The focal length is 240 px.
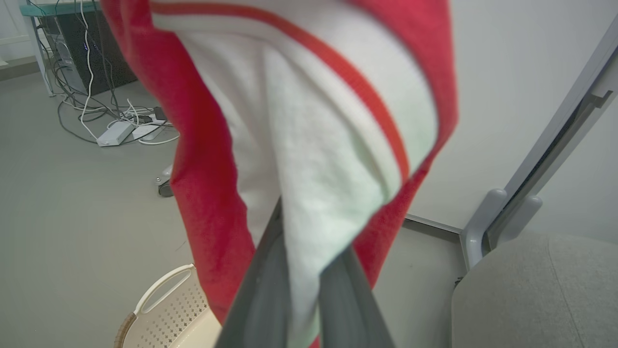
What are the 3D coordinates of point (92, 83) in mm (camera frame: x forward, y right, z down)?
(1448, -1372, -575)

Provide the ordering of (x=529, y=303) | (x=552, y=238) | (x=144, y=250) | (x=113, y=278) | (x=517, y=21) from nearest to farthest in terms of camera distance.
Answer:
(x=529, y=303) → (x=552, y=238) → (x=517, y=21) → (x=113, y=278) → (x=144, y=250)

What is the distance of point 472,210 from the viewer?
620 millimetres

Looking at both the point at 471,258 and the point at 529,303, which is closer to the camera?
the point at 529,303

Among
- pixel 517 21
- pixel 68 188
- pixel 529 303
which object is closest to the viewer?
pixel 529 303

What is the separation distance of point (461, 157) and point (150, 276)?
819mm

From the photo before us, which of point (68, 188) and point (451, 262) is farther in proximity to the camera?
point (68, 188)

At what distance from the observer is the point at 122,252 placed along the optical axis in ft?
2.057

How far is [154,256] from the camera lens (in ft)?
2.049

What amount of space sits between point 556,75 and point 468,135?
17.9 centimetres

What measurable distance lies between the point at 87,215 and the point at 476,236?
3.816 feet

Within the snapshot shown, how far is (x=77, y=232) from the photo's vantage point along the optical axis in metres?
0.663

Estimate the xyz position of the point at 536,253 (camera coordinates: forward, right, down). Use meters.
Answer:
(0.321, 0.331, 0.115)

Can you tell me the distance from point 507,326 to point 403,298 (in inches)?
12.52

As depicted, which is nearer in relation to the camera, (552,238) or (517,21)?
(552,238)

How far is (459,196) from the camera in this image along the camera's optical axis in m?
0.612

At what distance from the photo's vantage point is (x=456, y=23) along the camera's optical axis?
16.57 inches

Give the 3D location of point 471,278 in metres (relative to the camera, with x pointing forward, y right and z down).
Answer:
(0.419, 0.303, 0.194)

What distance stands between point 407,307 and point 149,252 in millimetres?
687

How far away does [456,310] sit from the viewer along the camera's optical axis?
16.64 inches

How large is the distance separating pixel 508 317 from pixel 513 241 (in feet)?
0.457

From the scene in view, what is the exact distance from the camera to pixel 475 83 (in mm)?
463

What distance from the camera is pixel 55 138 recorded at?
1041 mm
